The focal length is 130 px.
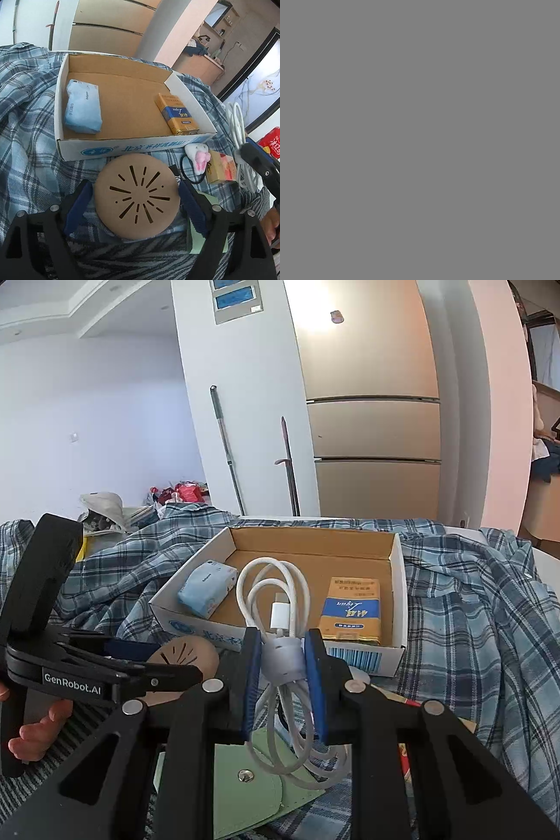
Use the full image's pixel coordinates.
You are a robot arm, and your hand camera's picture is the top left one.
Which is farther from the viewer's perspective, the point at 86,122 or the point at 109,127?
the point at 109,127

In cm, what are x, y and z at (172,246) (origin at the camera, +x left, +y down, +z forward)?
(-3.3, 10.4, 9.6)

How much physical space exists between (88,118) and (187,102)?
0.692 ft

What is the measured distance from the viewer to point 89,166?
0.130 metres

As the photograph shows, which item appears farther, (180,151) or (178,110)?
(178,110)

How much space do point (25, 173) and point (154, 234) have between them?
12.5 cm

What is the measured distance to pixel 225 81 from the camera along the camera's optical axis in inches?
60.03

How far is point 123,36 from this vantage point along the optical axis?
73.5 centimetres

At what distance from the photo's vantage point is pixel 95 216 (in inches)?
3.83

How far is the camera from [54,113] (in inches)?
3.83

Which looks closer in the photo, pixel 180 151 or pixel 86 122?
pixel 86 122

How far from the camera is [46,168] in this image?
0.101 m

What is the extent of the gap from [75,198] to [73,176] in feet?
0.131

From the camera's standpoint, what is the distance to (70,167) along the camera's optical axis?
0.384 feet

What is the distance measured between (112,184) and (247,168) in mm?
143

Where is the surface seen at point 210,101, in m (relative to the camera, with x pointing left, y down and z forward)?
(-0.196, -0.108, 0.321)

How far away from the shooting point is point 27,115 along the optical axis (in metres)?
0.122
